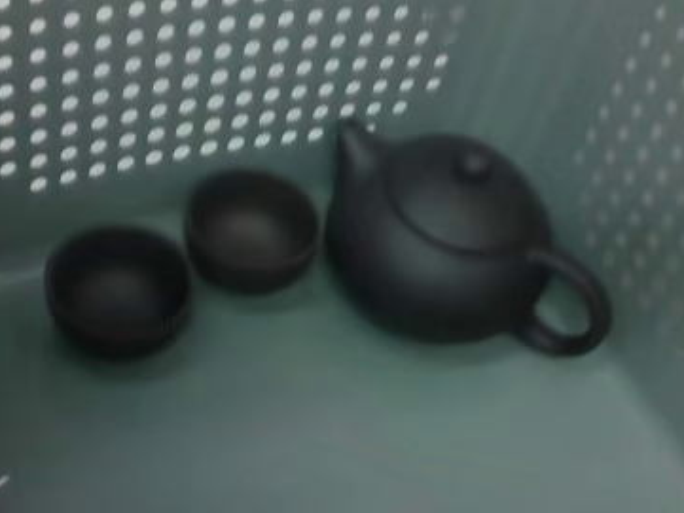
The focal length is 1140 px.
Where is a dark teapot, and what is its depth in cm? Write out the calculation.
Position in the image: (442, 252)
Opposite edges: (461, 341), (484, 144)
Apparent span = √((484 − 461)² + (341 − 144)²) = 198 px
True span ≈ 7.2 cm
Distance from the camera = focal length × true span / apparent span = 1140 × 7.2 / 198 = 41.5 cm
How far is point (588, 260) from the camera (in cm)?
44.0
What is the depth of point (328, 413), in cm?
39.7
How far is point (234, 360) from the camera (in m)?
0.402
